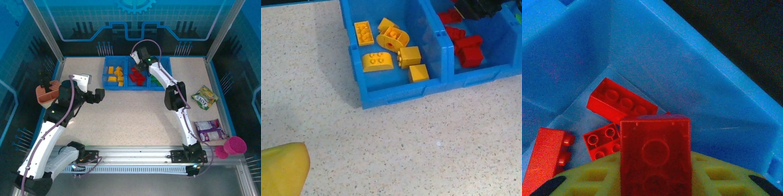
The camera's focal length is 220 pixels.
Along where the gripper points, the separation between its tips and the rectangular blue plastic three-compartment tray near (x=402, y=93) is 251 millimeters.
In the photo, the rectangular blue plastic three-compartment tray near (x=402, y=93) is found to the left of the gripper.
